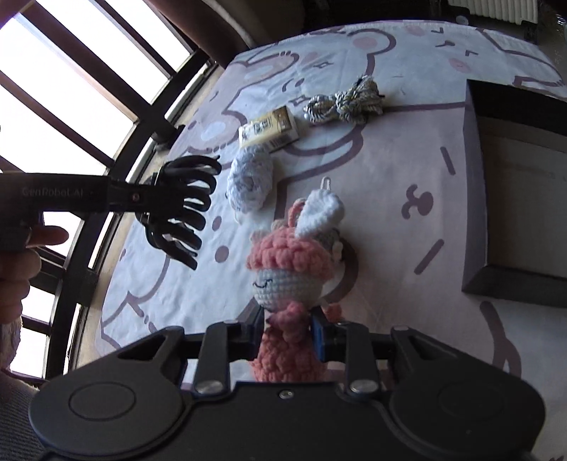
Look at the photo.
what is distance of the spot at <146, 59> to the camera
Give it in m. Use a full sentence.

By my estimate, the spot at <146, 59> is 0.486 m from the camera.

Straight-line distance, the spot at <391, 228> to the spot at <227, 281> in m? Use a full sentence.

The segment joining the spot at <391, 228> and the spot at <227, 281> has a length of 0.172 m.

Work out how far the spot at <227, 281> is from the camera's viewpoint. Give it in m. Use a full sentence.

The spot at <227, 281> has a depth from the camera of 0.273 m.

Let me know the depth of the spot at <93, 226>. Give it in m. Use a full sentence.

The spot at <93, 226> appears at a camera distance of 0.456 m.

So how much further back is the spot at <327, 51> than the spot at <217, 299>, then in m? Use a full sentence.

From the viewpoint, the spot at <327, 51> is farther than the spot at <217, 299> by approximately 0.106 m.

